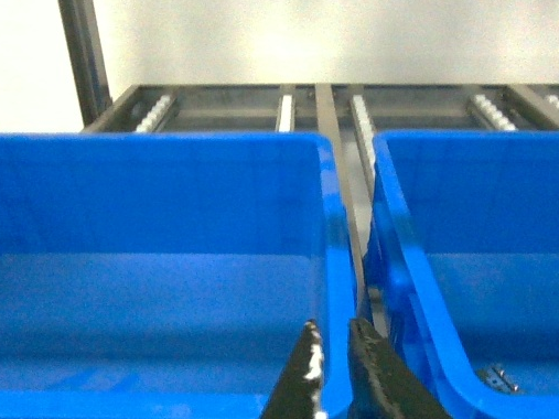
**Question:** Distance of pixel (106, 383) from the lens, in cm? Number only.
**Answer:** 40.2

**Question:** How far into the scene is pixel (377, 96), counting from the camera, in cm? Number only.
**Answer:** 105.6

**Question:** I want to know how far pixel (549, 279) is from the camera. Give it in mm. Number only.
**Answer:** 493

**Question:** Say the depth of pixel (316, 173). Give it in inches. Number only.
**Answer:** 18.1

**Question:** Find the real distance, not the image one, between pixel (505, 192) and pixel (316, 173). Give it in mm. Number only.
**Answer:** 211

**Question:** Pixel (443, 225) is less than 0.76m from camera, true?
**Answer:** Yes.

